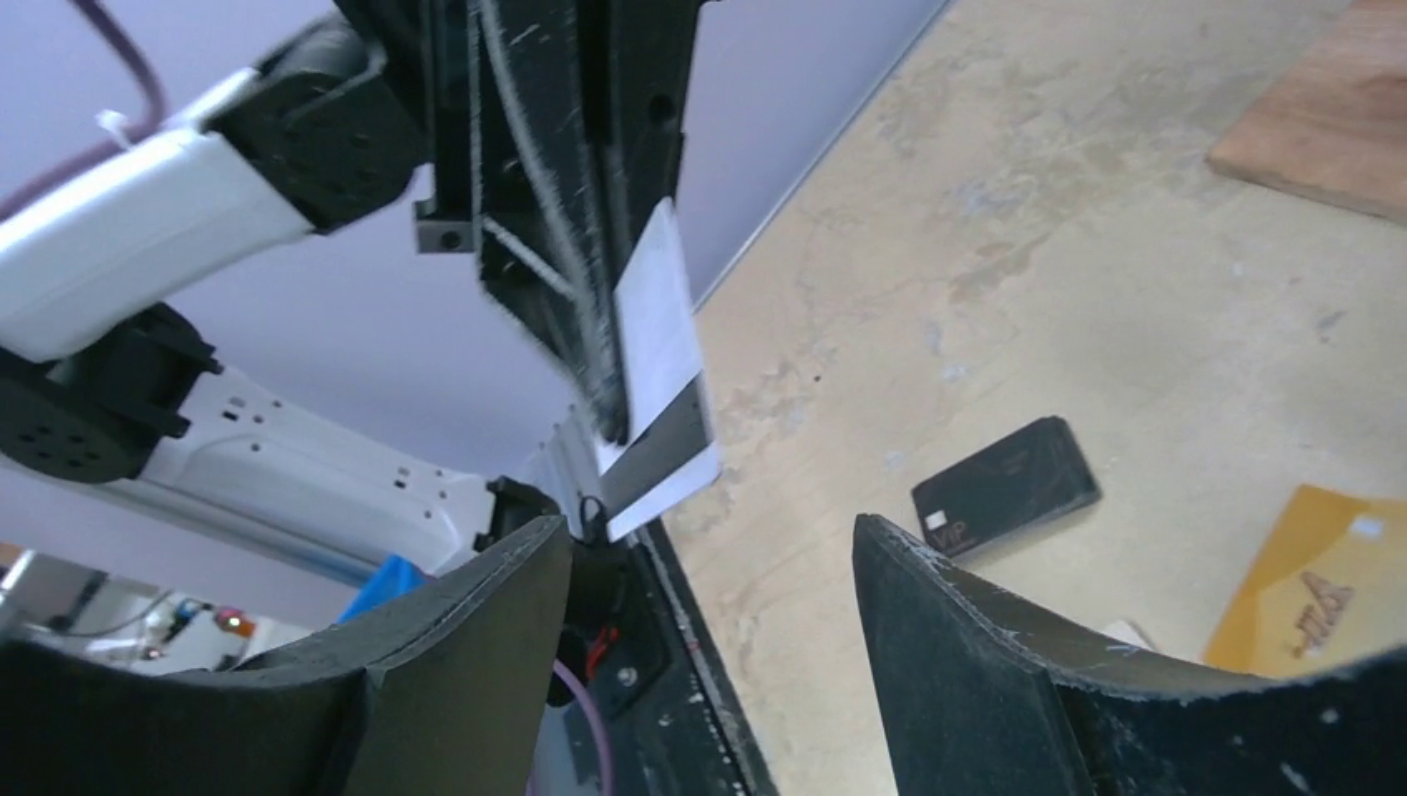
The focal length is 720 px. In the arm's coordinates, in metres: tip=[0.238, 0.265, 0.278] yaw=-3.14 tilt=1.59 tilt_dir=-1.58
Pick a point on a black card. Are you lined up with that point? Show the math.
Black card: at (1022, 481)
Spot straight below the gripper: (707, 535)
Offset right in the picture ~ -0.007 m (measured in the arm's xy plane; from this camera angle, the point appears right of the landing spot)
Offset up in the picture ~ 0.156 m
Picture right, in the arm's axes = (cos(yaw), sin(yaw)) = (cos(-3.14), sin(-3.14)) = (-1.000, -0.002)
Picture up, in the arm's axes = (-sin(yaw), cos(yaw)) = (0.002, -1.000)
Move = offset right * picture right + offset up * picture up = -0.007 * (-1.000, -0.002) + 0.156 * (0.002, -1.000) = (0.007, -0.156) m
Target = tip + move = (0.238, 0.265) + (0.007, -0.156) = (0.245, 0.109) m
Length of the move = sqrt(0.007**2 + (-0.156)**2) = 0.156 m
Lined up (within 0.02 m)? 0.156 >= 0.02, so no
